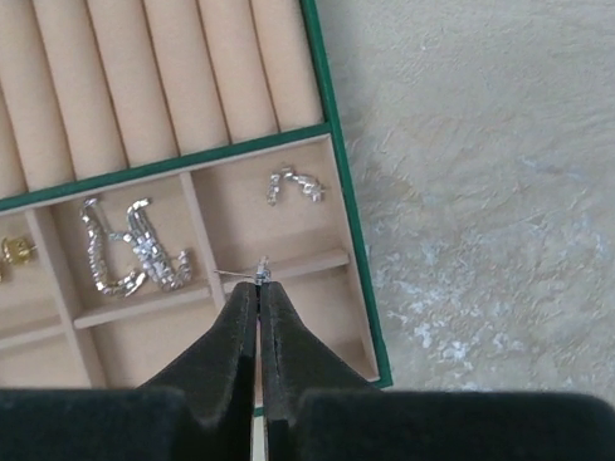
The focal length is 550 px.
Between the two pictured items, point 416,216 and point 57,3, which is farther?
point 416,216

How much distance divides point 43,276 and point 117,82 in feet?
0.238

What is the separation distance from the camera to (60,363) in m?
0.188

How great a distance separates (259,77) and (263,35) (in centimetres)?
1.2

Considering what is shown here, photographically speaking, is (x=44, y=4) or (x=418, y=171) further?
(x=418, y=171)

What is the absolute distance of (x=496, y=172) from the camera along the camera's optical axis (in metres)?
0.202

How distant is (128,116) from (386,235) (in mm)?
98

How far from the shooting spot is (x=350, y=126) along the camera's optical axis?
0.193 m

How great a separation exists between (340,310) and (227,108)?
8.1 centimetres

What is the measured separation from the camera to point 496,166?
0.202 meters

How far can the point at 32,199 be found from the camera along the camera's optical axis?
0.533 feet

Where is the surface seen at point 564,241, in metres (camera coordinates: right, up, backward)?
(0.094, -0.004, -0.209)

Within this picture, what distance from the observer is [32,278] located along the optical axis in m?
0.182

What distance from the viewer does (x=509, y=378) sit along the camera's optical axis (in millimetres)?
214

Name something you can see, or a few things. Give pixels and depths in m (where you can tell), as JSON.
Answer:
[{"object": "green tray insert", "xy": [322, 91], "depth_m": 0.170}, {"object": "small silver earring", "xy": [312, 190], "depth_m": 0.189}, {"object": "tiny silver earring", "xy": [262, 269]}]

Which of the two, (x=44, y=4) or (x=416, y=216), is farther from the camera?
(x=416, y=216)

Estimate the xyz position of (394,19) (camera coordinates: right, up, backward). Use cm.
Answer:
(2.9, 7.2, -19.0)

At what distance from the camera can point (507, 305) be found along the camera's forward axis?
0.688 ft
